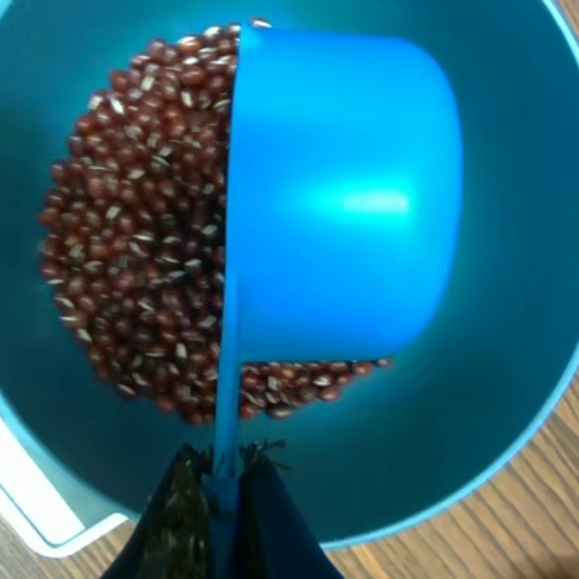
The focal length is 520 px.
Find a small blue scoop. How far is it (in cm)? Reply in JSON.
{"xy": [346, 147], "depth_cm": 10.1}
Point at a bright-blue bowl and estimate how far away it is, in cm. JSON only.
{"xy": [393, 449], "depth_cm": 15.8}
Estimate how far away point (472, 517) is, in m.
0.255
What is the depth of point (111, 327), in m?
0.163
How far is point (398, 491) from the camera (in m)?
0.143
